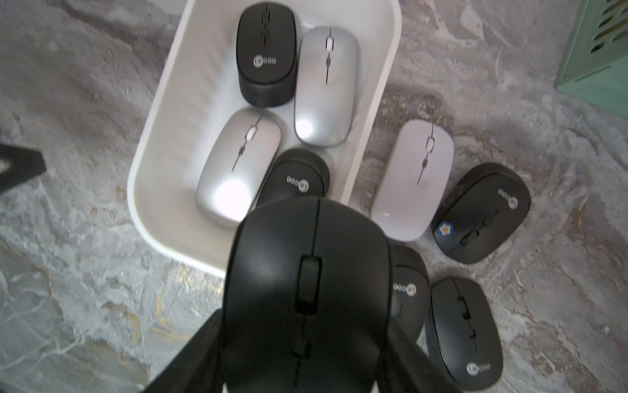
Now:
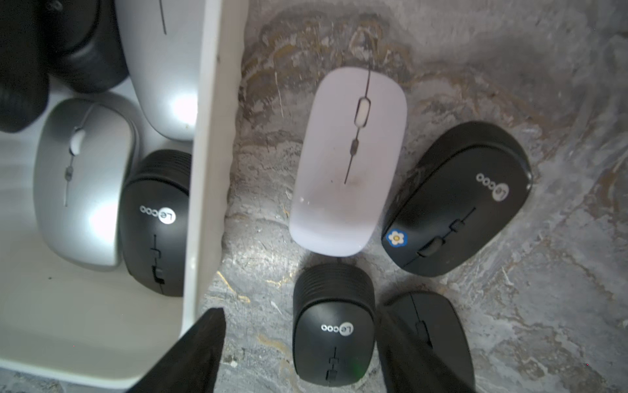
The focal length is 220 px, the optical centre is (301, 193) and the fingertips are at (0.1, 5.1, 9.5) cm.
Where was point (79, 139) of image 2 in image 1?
[252, 131]
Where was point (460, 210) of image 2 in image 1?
[489, 211]
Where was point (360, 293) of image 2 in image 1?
[420, 266]
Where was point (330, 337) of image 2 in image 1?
[399, 295]
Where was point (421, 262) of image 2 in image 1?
[461, 249]
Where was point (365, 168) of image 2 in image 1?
[430, 177]
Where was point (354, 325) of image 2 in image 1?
[416, 288]
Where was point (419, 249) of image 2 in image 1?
[461, 239]
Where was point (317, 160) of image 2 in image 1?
[400, 168]
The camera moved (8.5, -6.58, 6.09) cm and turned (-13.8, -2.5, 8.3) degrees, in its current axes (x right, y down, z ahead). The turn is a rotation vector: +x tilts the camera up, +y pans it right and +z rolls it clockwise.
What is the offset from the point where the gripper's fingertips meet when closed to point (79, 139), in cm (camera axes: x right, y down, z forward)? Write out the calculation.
In image 1: (252, 131)
Lens distortion: small
Corrected for the turn = (252, 131) rotated by (13.8, 2.5, -8.3) degrees = (244, 78)
Parallax in x = 244 - 79 = 165 px
Pixels from centre = 244 - 301 = -57 px
Depth = (focal length * move right - pixels from centre * move ahead) / parallax = (220 * 8.5 - (-57) * 6.09) / 165 = (1870 - (-347.13)) / 165 = 2217.13 / 165 = 13.4 cm
Right of the camera ~ -13.6 cm
Down from the camera ~ -3.1 cm
From the fingertips = (right, down, depth) - fingertips = (-13.6, -3.1, 13.4) - (0.1, 5.1, 9.5) = (-13.7, -8.2, 3.9) cm
Is that point where the fingertips would close? no
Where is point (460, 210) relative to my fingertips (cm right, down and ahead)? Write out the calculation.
In image 1: (489, 211)
Lens distortion: small
Corrected for the turn = (489, 211) rotated by (13.8, 2.5, -8.3) degrees = (508, 127)
Parallax in y = 127 - 210 = -83 px
Pixels from centre = 127 - 193 = -66 px
Depth = (focal length * move down - pixels from centre * move ahead) / parallax = (220 * (-6.58) - (-66) * 6.09) / (-83) = (-1447.6 - (-401.94)) / (-83) = -1045.66 / (-83) = 12.6 cm
Right of the camera = (x - centre x) * depth / focal length = (460 - 301) * 12.6 / 220 = 9.1 cm
Down from the camera = (y - centre y) * depth / focal length = (210 - 193) * 12.6 / 220 = 1.0 cm
From the fingertips = (right, down, depth) - fingertips = (9.1, 1.0, 12.6) - (0.1, 5.1, 9.5) = (9.0, -4.1, 3.1) cm
Is that point where the fingertips would close? no
